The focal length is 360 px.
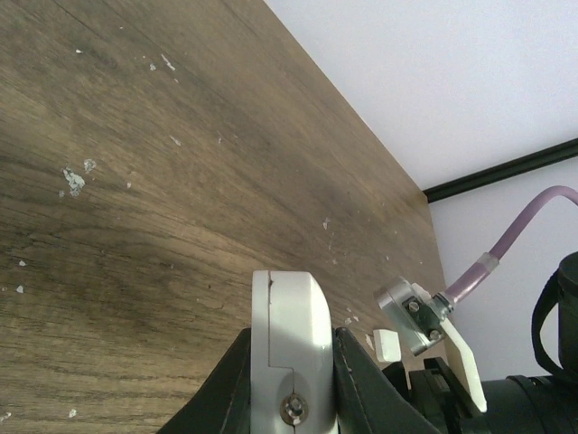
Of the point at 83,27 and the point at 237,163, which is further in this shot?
the point at 237,163

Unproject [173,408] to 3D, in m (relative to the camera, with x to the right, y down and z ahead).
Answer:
(-0.068, 0.107, 0.200)

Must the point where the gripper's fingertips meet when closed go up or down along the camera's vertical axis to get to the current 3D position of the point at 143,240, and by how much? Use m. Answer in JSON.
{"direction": "up", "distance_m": 0.022}

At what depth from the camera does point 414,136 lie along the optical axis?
76.4 cm

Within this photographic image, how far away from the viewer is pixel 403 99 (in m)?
0.67

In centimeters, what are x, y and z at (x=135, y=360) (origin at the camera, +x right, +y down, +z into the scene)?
(-8.5, 7.6, 19.1)

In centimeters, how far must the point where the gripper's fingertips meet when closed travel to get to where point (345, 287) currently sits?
32.1

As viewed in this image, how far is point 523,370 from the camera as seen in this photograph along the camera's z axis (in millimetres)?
681

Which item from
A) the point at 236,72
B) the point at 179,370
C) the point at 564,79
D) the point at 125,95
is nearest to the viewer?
the point at 179,370

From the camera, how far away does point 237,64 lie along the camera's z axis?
0.37 metres

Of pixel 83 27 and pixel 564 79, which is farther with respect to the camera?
pixel 564 79

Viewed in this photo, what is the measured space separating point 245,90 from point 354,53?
0.31 m

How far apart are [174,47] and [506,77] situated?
1.961 ft

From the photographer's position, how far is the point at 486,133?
0.76 meters

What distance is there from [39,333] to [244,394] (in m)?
0.14

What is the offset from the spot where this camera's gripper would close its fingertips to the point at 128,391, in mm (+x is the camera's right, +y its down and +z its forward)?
(-86, 55, 88)

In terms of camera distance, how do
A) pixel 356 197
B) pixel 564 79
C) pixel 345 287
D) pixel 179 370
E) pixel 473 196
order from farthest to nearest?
pixel 473 196
pixel 564 79
pixel 356 197
pixel 345 287
pixel 179 370

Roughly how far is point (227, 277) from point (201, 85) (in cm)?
16.9

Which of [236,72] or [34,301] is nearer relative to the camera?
[34,301]

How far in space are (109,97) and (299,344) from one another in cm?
22.3

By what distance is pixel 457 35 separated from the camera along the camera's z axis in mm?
559

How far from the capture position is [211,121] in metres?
0.31

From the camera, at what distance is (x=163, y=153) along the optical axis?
0.821ft

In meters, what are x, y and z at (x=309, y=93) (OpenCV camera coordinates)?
(0.023, -0.178, 0.497)

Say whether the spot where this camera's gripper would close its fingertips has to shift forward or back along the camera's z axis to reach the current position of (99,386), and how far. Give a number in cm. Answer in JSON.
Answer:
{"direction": "forward", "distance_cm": 7.8}

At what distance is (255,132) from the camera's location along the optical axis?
13.98 inches

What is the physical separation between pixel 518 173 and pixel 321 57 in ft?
1.87
